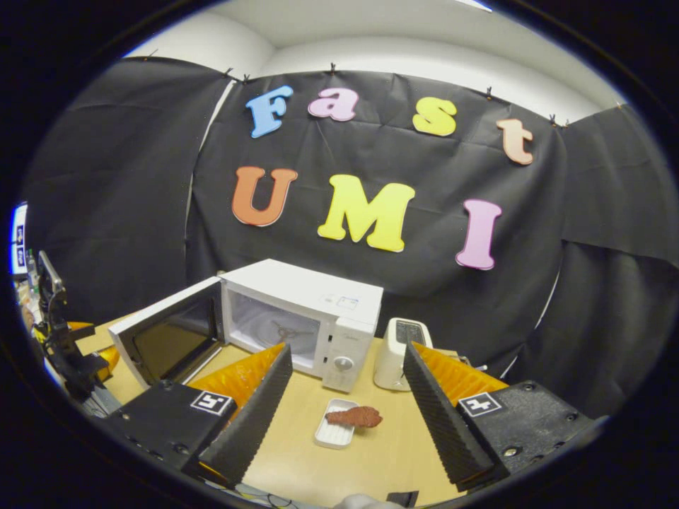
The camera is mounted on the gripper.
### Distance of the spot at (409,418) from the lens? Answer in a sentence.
In this image, the depth of the spot at (409,418) is roughly 0.390 m.

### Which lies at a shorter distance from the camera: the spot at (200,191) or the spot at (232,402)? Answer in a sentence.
Comparing how far the spot at (200,191) and the spot at (232,402) are from the camera, the nearer is the spot at (232,402).

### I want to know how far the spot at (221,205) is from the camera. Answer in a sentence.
Along the camera's viewing axis, the spot at (221,205) is 0.996 m out.

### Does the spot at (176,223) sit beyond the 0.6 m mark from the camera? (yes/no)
yes

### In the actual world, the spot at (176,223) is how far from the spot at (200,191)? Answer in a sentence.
Measured in 3D, the distance from the spot at (176,223) to the spot at (200,191) is 0.240 m.

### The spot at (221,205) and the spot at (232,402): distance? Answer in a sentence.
A string stretched from the spot at (221,205) to the spot at (232,402) would measure 1.136 m.

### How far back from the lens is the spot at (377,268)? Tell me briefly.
The spot at (377,268) sits 0.912 m from the camera.

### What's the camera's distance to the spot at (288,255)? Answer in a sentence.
Along the camera's viewing axis, the spot at (288,255) is 0.973 m out.

